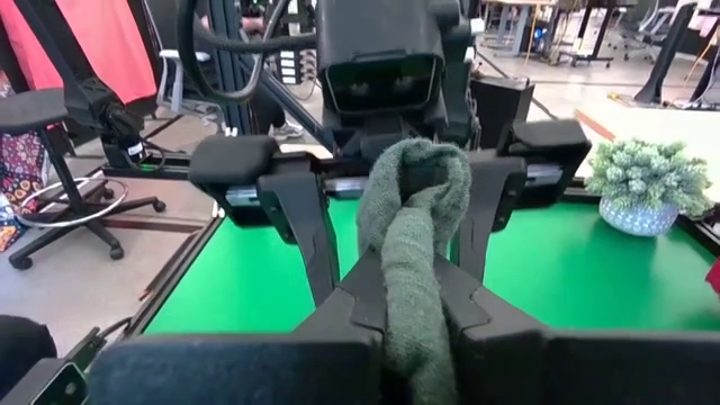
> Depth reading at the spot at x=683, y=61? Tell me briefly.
484.3 cm or so.
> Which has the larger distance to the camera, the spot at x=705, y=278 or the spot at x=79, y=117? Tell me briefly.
The spot at x=79, y=117 is farther.
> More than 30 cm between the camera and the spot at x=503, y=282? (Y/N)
Y
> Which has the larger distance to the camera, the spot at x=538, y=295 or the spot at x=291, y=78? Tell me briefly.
Farther: the spot at x=291, y=78
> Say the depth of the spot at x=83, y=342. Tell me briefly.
The camera is 32.9 cm from the spot at x=83, y=342.
